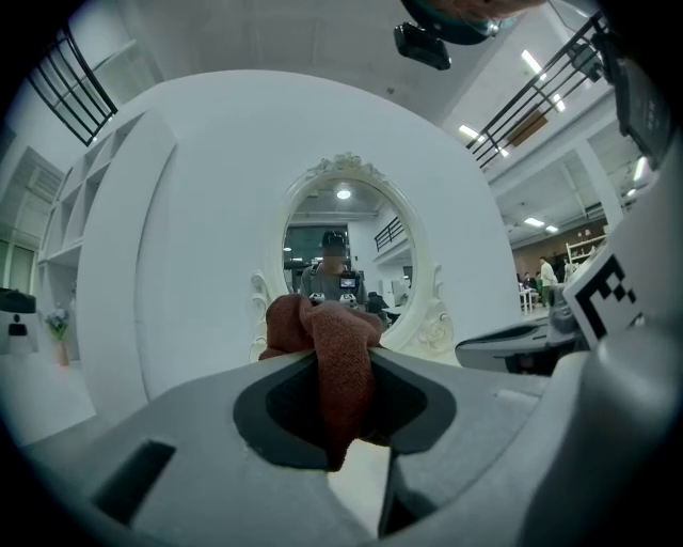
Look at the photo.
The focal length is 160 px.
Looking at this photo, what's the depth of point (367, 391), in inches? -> 3.1
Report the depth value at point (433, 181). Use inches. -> 25.8
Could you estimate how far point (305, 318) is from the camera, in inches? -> 4.3
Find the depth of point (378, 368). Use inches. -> 3.3
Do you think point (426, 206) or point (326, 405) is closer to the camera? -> point (326, 405)
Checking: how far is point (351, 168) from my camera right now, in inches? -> 21.2
